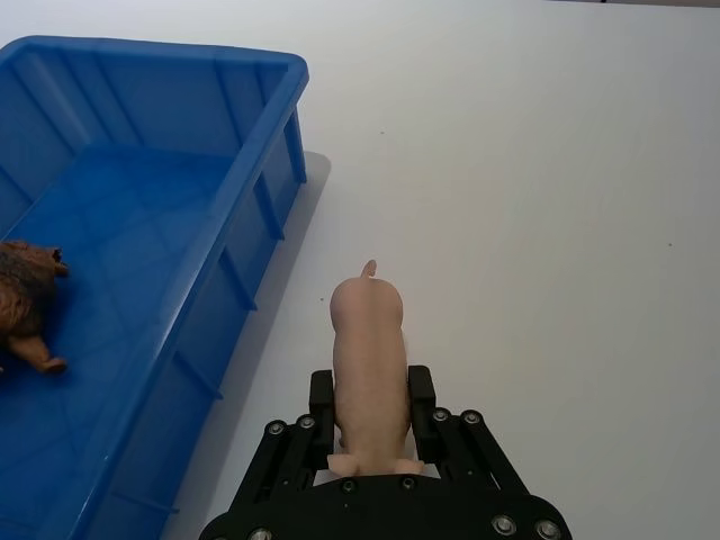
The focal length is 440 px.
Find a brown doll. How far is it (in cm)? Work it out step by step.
Pixel: (28, 267)
Edges: (34, 246), (34, 367)
Size in the image = 367 − 246 = 121 px
Physical size ≈ 5.9 cm
Depth = focal length × physical size / size in the image = 440 × 5.9 / 121 = 21.5 cm
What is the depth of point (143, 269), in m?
0.242
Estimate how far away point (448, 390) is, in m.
0.203
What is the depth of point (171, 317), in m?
0.144
